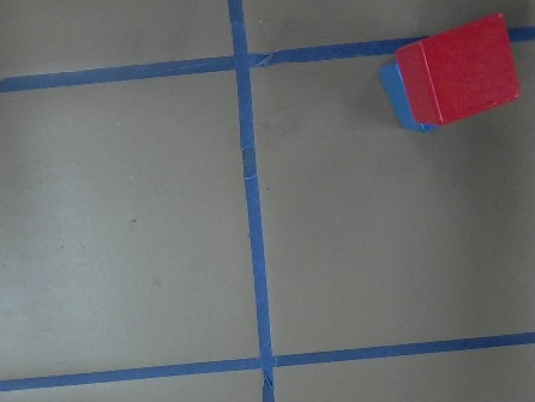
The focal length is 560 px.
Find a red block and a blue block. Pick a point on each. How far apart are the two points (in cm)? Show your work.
Red block: at (460, 67), depth ≈ 32.1 cm
Blue block: at (396, 95), depth ≈ 39.0 cm
Offset in the image plane ≈ 1.8 cm
Depth offset = 39.0 − 32.1 = 6.9 cm
Distance = √(offset in the image plane² + depth offset²) = √(1.8² + 6.9²) = 7.1 cm
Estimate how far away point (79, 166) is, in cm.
42.3
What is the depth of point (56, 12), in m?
0.396
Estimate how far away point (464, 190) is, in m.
0.431
